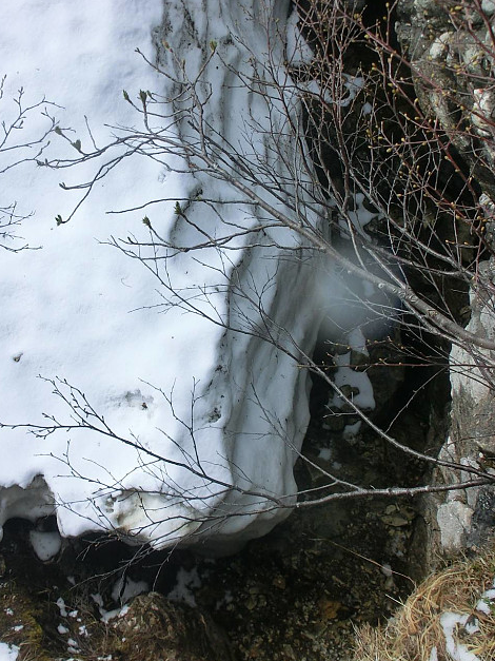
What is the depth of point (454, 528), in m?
3.893
